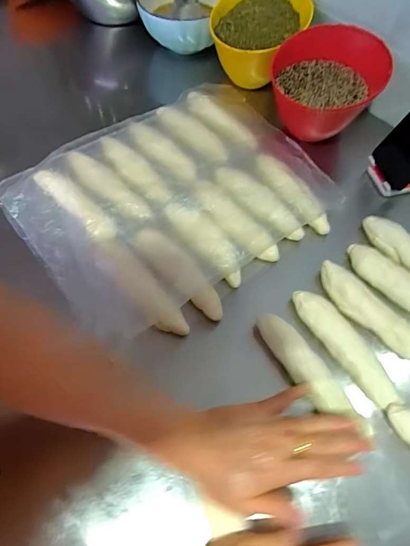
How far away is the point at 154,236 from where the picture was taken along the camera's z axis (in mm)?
484

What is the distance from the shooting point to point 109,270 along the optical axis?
465mm

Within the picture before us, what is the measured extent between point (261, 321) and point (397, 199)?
328mm

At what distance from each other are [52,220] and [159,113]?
0.838 ft

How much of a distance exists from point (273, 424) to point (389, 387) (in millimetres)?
143

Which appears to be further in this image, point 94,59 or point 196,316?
point 94,59

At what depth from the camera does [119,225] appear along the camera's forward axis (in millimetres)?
487

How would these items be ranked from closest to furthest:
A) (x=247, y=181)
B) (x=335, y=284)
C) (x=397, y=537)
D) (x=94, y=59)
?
1. (x=397, y=537)
2. (x=335, y=284)
3. (x=247, y=181)
4. (x=94, y=59)

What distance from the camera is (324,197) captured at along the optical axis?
1.731 feet

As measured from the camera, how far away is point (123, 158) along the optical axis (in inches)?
21.72

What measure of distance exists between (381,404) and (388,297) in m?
0.139

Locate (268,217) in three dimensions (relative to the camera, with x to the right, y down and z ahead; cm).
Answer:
(8.6, -7.5, 49.9)

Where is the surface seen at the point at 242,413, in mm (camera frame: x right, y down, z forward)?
(37, 140, 364)

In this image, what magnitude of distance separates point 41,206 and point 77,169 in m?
0.074

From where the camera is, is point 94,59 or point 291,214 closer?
point 291,214

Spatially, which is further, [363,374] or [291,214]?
[291,214]

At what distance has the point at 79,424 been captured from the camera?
1.034 feet

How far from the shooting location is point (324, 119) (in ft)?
1.784

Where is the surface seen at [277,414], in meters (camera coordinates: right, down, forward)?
(0.071, 0.139, 0.359)

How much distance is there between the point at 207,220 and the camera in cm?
48.9

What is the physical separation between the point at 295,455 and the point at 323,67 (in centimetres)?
56.5

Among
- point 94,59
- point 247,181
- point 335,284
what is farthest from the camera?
point 94,59

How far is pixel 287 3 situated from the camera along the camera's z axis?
0.640 m
